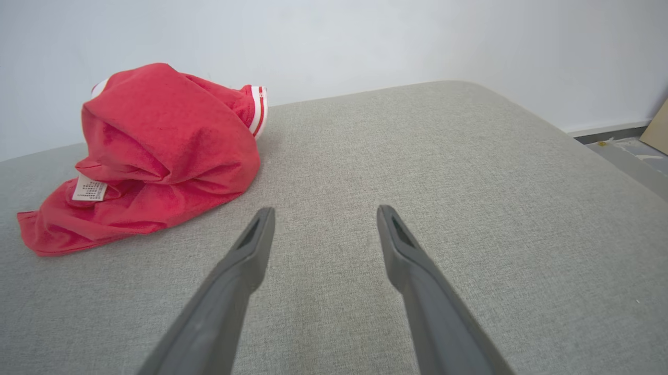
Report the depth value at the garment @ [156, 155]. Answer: 19.3 cm
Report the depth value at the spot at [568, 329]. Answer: 16.2 cm
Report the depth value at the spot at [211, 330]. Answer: 6.0 cm
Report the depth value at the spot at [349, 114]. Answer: 38.0 cm
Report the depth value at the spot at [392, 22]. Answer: 54.1 cm
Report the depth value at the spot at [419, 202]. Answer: 23.6 cm
